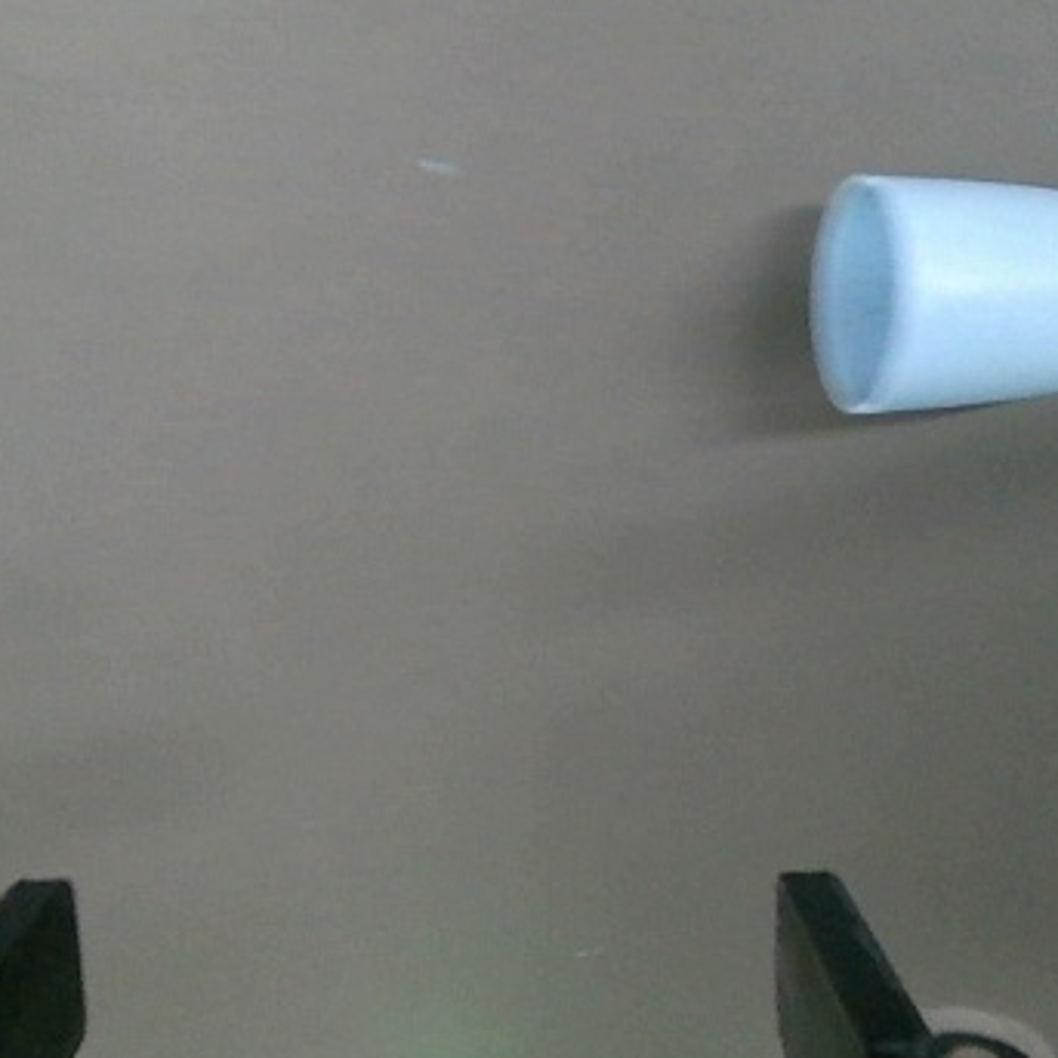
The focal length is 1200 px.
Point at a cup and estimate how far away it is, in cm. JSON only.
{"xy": [954, 288], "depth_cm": 35.6}
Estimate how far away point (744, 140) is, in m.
0.414
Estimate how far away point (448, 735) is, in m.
0.499
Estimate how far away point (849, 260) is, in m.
0.405
